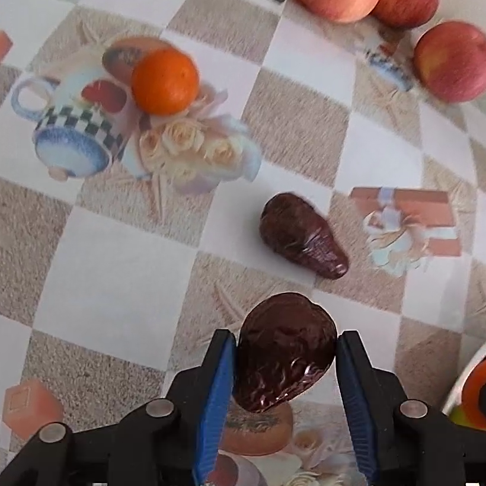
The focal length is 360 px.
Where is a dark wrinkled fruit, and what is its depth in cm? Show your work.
Location: (293, 229)
Edge pixels: (292, 262), (319, 214)
Size in the image = sqrt((319 - 292)^2 + (262 - 214)^2) = 55 px
Actual size ≈ 2.7 cm
Depth = focal length * actual size / size in the image = 360 * 2.7 / 55 = 17.7 cm
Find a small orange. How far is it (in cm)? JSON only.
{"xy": [165, 79], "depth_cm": 15.8}
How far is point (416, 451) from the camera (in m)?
0.06
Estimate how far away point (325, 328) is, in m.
0.12
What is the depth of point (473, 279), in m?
0.26
